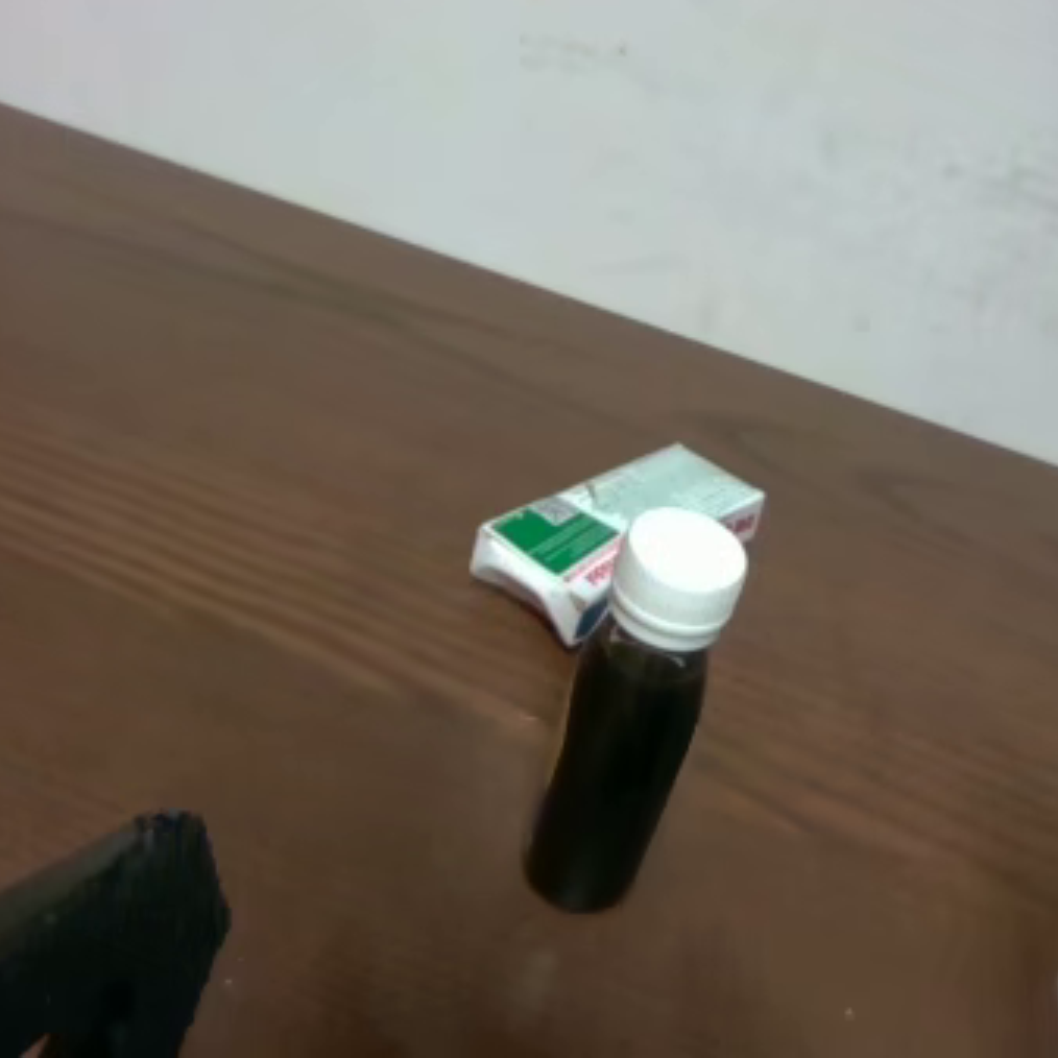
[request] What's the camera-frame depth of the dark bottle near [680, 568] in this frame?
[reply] 23 centimeters
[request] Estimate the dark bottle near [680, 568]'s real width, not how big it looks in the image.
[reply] 3 centimeters
